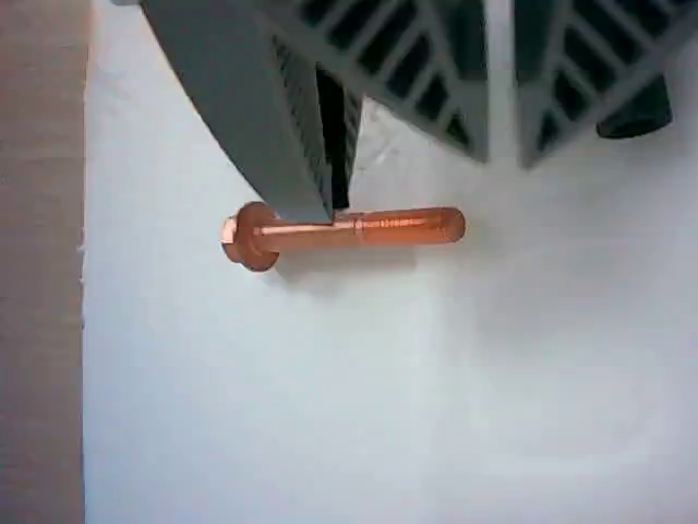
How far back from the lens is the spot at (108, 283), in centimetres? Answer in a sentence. The spot at (108, 283) lies at roughly 21.8 cm from the camera.
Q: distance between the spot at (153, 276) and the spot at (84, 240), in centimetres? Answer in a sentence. The 3D distance between the spot at (153, 276) and the spot at (84, 240) comes to 3.2 cm.
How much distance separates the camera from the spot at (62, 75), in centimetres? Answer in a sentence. Judging by eye, the spot at (62, 75) is 20.4 cm from the camera.
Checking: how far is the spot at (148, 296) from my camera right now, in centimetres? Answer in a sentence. Along the camera's viewing axis, the spot at (148, 296) is 22.4 cm out.
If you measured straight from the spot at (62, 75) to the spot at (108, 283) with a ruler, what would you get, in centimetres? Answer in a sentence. In the real scene, the spot at (62, 75) and the spot at (108, 283) are separated by 8.8 cm, point to point.
